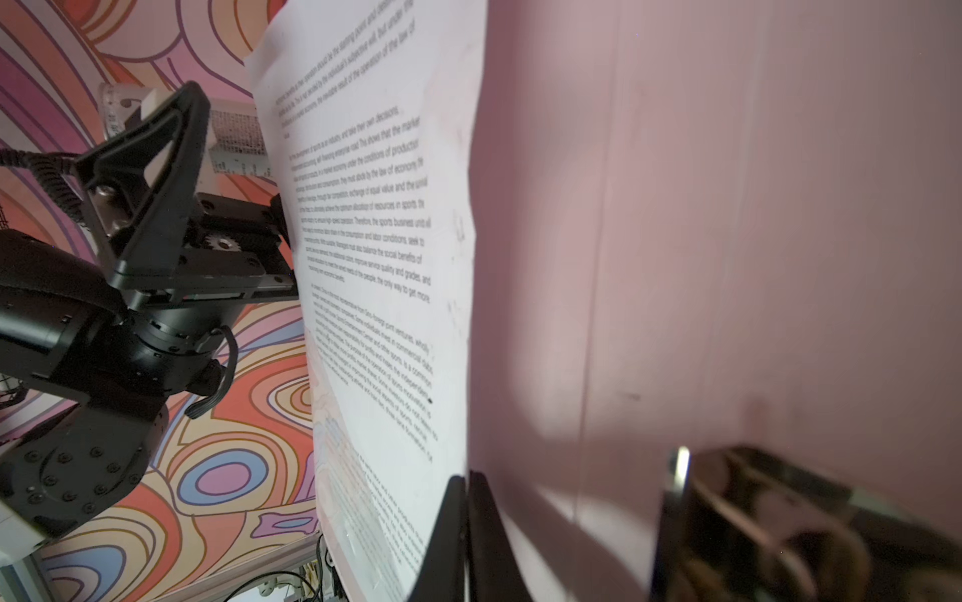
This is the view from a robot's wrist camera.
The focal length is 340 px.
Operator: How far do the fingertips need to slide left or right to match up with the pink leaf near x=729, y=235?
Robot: 3.8 centimetres right
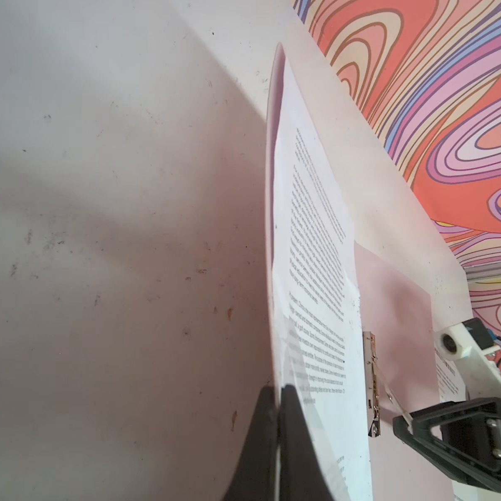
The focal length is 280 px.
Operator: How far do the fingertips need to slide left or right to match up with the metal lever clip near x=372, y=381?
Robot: 11.1 centimetres right
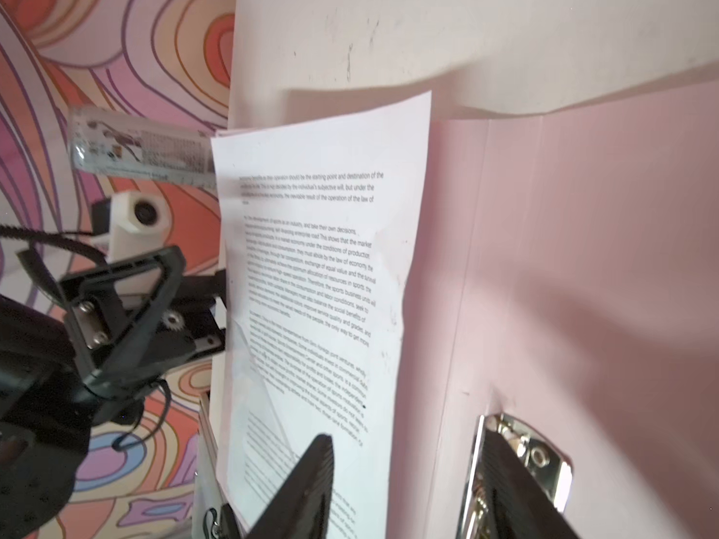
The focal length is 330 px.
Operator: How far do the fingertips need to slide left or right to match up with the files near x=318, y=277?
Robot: 5.0 centimetres left
